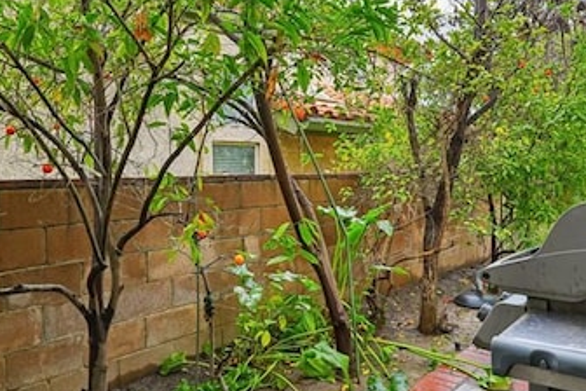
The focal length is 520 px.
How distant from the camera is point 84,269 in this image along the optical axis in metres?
3.41

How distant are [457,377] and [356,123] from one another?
303cm

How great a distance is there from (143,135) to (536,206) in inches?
159

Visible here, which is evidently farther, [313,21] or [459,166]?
[459,166]

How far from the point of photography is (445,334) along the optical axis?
511 cm

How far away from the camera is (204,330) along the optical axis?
13.7 ft

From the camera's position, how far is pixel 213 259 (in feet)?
13.8

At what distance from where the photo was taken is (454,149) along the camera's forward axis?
15.9ft

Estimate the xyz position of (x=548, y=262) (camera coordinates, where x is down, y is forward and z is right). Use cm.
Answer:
(24, 194, 90)

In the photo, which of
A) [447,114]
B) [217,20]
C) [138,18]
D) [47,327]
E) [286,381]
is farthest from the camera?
[447,114]

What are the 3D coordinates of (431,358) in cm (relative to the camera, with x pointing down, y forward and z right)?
(134, 440, 113)

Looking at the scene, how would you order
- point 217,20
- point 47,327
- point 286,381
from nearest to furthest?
point 217,20 → point 47,327 → point 286,381

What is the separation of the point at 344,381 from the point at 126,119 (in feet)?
8.63

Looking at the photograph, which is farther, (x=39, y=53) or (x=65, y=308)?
(x=65, y=308)

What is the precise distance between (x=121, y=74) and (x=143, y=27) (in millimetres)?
467

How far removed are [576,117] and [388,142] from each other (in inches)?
67.8

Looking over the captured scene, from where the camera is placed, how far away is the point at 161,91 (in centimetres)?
245

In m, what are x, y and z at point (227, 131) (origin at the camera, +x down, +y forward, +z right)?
(-0.83, 6.63, -0.86)

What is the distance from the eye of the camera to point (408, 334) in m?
5.12

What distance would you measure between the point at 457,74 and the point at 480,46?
27cm

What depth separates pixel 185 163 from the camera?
5585 millimetres

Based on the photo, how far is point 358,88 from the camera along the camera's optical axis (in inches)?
164

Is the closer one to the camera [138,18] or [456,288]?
[138,18]
